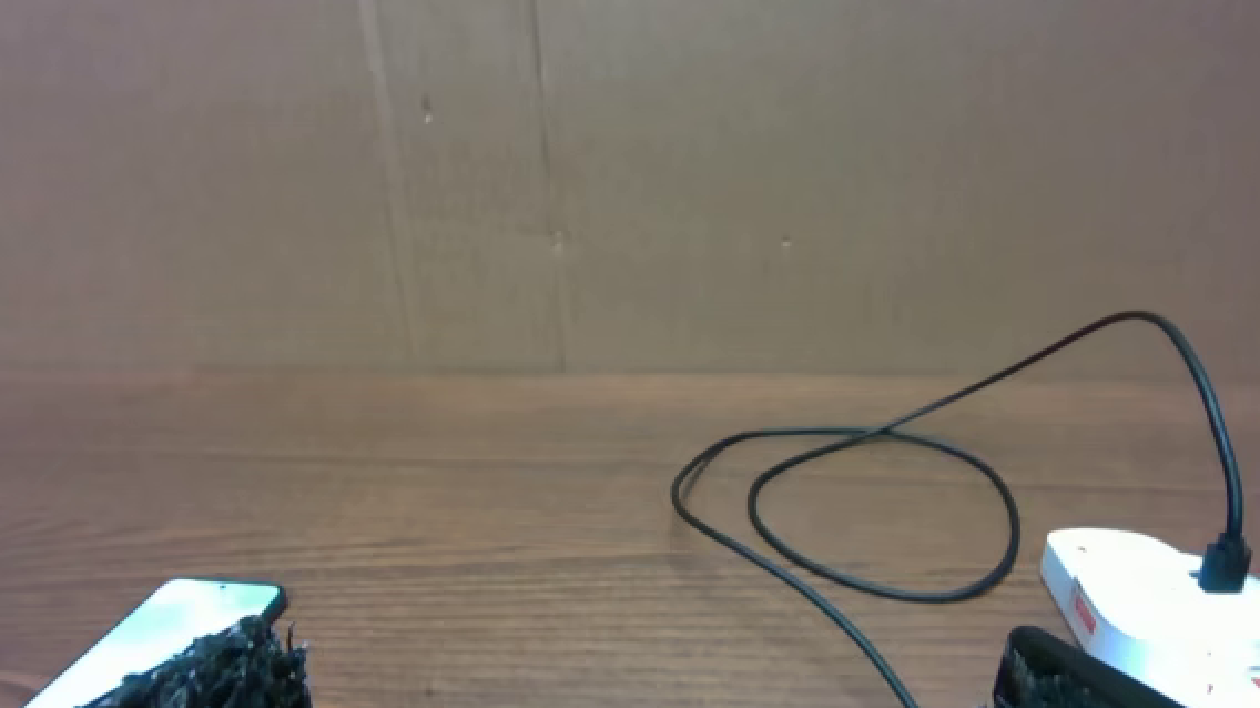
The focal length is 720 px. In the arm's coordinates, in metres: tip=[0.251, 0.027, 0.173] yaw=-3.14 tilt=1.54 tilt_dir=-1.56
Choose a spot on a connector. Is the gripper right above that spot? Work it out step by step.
Connector: pixel (1225, 555)
Where the gripper would land: below the image
Gap right in the image ≈ 0.232 m
Gap up in the image ≈ 0.170 m
Image right, in the arm's axes = (cos(yaw), sin(yaw)) = (cos(-3.14), sin(-3.14)) = (-1.000, -0.002)
Image up, in the arm's axes = (-sin(yaw), cos(yaw)) = (0.002, -1.000)
Move = gap right × image right + gap up × image up = 0.232 × (-1.000, -0.002) + 0.170 × (0.002, -1.000) = (-0.232, -0.170) m
Target = tip + move = (0.251, 0.027) + (-0.232, -0.170) = (0.019, -0.143) m
Distance to move = √((-0.232)² + (-0.170)²) = 0.288 m
Lined up (within 0.02 m)? 0.288 ≥ 0.02, so no
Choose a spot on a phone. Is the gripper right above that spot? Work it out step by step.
Phone: pixel (191, 609)
Where the gripper would land: below the image
Gap right in the image ≈ -0.251 m
Gap up in the image ≈ 0.214 m
Image right, in the arm's axes = (cos(yaw), sin(yaw)) = (cos(-3.14), sin(-3.14)) = (-1.000, -0.002)
Image up, in the arm's axes = (-sin(yaw), cos(yaw)) = (0.002, -1.000)
Move = gap right × image right + gap up × image up = -0.251 × (-1.000, -0.002) + 0.214 × (0.002, -1.000) = (0.251, -0.213) m
Target = tip + move = (0.251, 0.027) + (0.251, -0.213) = (0.502, -0.186) m
Distance to move = √(0.251² + (-0.213)²) = 0.329 m
Lined up (within 0.02 m)? 0.329 ≥ 0.02, so no
